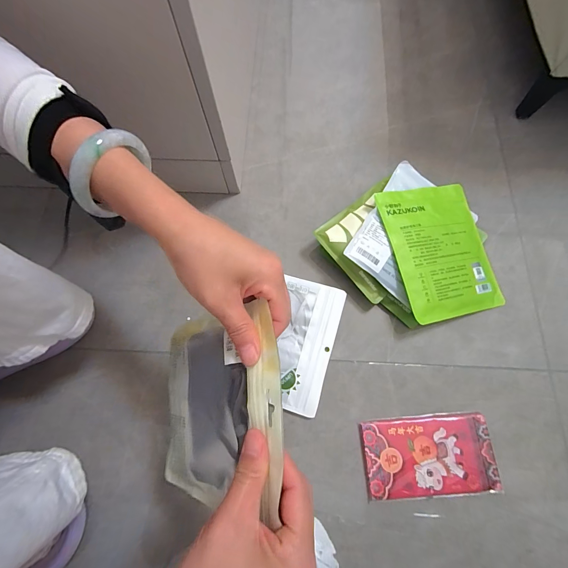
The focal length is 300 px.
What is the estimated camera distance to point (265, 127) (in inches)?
22.93

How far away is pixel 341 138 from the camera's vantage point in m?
0.571

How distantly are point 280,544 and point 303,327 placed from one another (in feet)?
0.970

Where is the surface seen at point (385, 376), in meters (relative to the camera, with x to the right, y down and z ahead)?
(0.147, 0.134, 0.437)

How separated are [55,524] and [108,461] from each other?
0.159 meters

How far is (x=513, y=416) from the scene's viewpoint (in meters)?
0.421

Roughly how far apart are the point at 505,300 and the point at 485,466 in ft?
0.796

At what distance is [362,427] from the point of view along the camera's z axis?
411 mm

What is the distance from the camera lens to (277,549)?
16.9 cm

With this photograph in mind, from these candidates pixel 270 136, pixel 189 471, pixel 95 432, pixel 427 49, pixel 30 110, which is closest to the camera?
pixel 30 110

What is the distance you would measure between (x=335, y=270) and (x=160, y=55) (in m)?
0.347

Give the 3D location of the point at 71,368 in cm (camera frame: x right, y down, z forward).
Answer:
(-31.8, 12.6, 45.0)

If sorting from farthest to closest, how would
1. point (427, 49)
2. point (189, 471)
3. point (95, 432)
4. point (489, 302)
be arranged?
point (427, 49) > point (489, 302) > point (95, 432) > point (189, 471)

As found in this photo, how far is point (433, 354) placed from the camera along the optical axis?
44.5 cm

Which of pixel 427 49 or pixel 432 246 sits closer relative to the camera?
pixel 432 246

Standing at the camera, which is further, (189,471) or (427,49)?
(427,49)

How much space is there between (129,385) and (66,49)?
412 mm

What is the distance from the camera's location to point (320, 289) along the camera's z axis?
1.550 feet

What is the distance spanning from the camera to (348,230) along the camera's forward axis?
1.539 feet

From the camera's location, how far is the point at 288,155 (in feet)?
1.843

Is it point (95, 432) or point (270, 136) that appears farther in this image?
point (270, 136)

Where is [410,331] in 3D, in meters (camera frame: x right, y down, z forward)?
(0.191, 0.072, 0.455)

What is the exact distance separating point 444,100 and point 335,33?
0.952 feet
